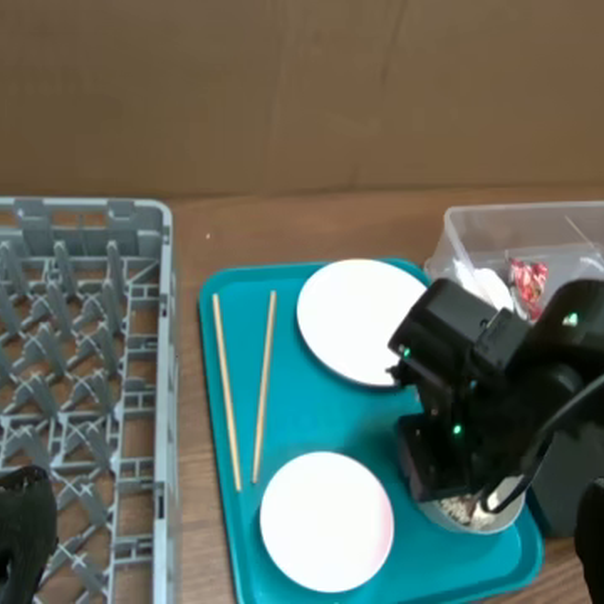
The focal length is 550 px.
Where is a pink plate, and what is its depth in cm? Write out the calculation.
Location: (326, 505)
Opposite edges: (260, 521), (393, 521)
Apparent size = 393 - 260 = 133 px
Physical size ~ 12.0 cm
Depth = focal length * physical size / apparent size = 550 * 12.0 / 133 = 49.6 cm
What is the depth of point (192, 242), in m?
0.724
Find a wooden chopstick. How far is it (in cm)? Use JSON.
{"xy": [259, 437], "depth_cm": 56.6}
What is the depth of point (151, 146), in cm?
69.4
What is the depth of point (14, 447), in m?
0.504
